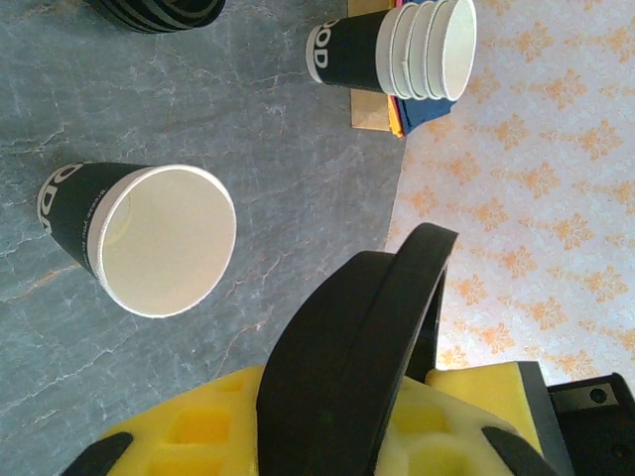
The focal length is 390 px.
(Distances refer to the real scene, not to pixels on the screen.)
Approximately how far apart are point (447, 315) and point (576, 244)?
0.25m

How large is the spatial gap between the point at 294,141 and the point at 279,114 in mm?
40

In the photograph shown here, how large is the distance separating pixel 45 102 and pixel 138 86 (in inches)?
2.56

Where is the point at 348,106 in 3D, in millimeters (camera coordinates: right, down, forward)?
(48, -177, 520)

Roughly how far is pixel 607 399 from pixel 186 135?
0.33 meters

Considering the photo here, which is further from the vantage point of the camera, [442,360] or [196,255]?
[442,360]

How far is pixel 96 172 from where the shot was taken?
0.737 feet

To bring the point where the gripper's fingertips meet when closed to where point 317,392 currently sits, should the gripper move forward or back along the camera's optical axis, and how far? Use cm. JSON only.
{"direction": "back", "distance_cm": 2.5}

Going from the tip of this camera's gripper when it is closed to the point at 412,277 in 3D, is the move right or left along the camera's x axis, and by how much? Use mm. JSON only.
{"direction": "right", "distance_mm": 17}

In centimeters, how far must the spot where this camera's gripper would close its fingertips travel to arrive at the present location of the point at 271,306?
40.5

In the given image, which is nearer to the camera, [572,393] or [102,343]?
[572,393]

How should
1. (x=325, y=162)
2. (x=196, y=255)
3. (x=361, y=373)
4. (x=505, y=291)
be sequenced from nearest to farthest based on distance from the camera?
1. (x=361, y=373)
2. (x=196, y=255)
3. (x=325, y=162)
4. (x=505, y=291)

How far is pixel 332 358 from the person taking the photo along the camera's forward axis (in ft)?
0.24

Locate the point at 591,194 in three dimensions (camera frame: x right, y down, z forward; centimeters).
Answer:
(43.1, -6.8, 59.6)

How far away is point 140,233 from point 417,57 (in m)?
0.28

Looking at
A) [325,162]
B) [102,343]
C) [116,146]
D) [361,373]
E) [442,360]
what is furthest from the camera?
[442,360]

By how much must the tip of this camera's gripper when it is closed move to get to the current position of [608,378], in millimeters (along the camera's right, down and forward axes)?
(127, 26, 73)

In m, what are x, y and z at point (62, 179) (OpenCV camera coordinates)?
(-0.155, -0.037, 0.239)

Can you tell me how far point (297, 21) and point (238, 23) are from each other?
0.08 meters

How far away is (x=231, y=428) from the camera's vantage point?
67 mm

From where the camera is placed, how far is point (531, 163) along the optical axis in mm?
640

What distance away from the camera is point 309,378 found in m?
0.07

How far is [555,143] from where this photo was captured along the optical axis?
2.026 ft

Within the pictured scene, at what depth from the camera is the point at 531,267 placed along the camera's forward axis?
654 mm

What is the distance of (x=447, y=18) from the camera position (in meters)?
0.32

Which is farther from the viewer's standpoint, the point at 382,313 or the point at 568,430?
the point at 568,430

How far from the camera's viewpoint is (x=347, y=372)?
0.06 meters
